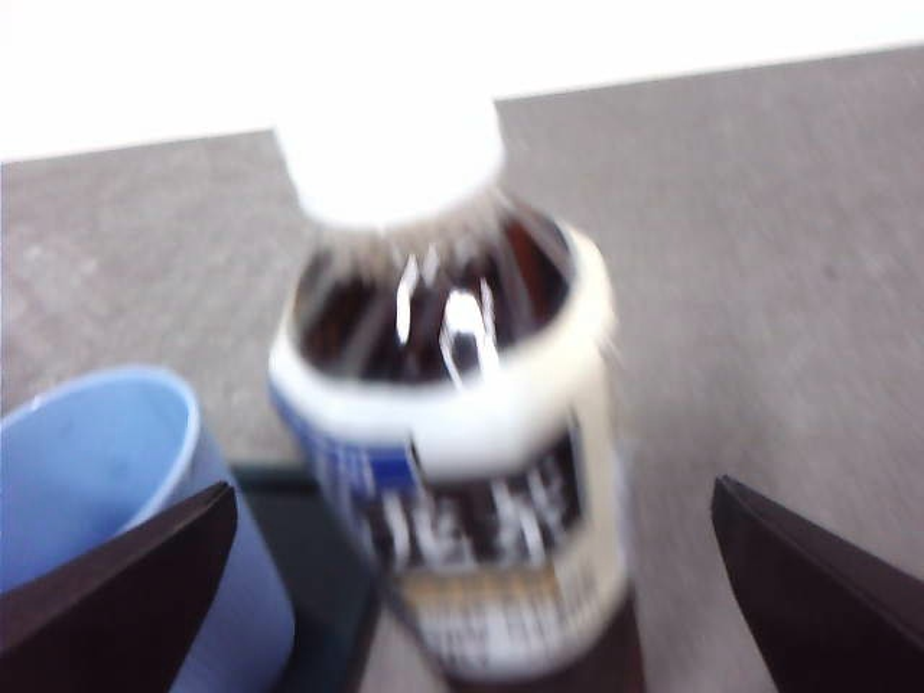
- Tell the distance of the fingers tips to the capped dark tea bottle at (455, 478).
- 0.017 meters
